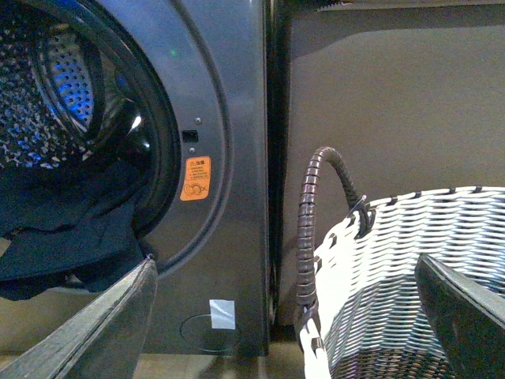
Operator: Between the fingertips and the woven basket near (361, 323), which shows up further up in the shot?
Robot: the fingertips
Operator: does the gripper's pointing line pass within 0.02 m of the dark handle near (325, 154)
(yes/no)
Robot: no
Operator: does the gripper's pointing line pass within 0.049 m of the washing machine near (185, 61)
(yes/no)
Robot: no
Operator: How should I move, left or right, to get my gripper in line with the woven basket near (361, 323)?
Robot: right
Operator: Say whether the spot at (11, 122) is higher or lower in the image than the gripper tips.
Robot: higher
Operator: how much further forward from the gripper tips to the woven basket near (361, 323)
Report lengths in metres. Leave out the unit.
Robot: 0.199
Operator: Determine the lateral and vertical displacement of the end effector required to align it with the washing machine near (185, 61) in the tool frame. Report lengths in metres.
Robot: 0.078 left, 0.026 up
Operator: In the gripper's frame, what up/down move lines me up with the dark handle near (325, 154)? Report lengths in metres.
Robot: 0.022 down
